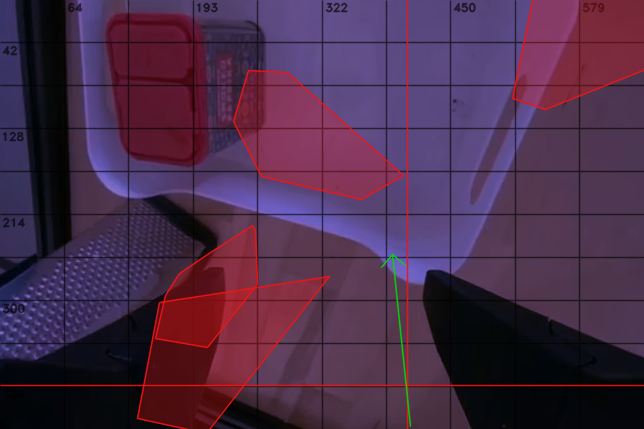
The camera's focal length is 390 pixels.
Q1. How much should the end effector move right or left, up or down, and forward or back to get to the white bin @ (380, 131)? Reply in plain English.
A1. The white bin @ (380, 131) is 4.6 centimeters right, 2.5 centimeters up and 14.3 centimeters forward.

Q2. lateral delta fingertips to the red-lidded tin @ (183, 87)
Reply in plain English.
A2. Maybe 5.6 centimeters left.

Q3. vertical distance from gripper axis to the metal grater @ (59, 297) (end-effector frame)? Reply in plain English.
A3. Nudge it 5.5 centimeters down.

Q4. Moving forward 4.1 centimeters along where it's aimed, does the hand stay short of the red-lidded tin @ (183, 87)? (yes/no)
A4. yes

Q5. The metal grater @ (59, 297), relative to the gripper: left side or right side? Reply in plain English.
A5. For the metal grater @ (59, 297), it's left.

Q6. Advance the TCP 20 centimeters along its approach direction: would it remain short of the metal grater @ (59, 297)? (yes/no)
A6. no

